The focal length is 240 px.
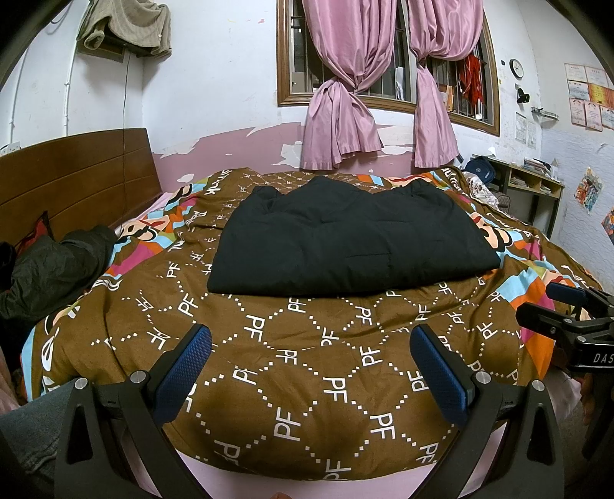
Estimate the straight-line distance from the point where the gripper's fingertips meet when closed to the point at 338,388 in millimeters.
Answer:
150

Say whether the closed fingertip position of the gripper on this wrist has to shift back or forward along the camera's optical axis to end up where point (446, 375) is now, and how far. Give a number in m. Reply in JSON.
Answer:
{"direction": "back", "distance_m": 0.063}

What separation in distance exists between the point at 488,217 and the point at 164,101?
195.9 centimetres

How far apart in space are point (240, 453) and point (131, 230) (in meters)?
0.81

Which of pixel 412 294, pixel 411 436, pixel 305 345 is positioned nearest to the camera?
pixel 411 436

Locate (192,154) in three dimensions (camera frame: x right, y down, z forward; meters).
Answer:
(-0.733, -0.659, 1.254)

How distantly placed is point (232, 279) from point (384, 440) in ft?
0.92

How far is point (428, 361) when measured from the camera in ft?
0.27

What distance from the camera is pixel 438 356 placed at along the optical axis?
0.08 m

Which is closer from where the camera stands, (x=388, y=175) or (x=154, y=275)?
(x=154, y=275)

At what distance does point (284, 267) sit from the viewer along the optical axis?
1.058 ft

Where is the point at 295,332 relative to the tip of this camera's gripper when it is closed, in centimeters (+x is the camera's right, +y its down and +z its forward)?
(-1.8, 6.8, 18.4)

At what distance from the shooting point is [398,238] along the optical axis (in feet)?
1.12

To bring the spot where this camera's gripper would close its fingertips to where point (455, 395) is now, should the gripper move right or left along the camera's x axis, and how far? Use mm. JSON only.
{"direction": "right", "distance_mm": 50}

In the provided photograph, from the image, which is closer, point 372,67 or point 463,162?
point 372,67

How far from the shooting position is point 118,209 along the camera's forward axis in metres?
0.84

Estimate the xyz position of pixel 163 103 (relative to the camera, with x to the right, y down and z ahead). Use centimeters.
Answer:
(-92.3, -98.8, 104.5)

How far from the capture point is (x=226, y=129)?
121.3 cm

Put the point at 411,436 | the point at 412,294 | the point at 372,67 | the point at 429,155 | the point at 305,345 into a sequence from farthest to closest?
the point at 429,155 → the point at 372,67 → the point at 412,294 → the point at 305,345 → the point at 411,436

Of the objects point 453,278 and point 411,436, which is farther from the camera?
point 453,278

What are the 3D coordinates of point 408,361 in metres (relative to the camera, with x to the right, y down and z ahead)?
(0.129, 0.132, 0.264)

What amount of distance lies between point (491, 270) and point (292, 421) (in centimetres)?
45.6

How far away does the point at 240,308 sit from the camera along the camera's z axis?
31.4 cm

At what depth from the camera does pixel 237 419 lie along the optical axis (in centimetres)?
17.7

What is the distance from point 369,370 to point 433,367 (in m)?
0.21

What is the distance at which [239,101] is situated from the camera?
1.14 metres

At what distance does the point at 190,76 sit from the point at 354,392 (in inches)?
66.28
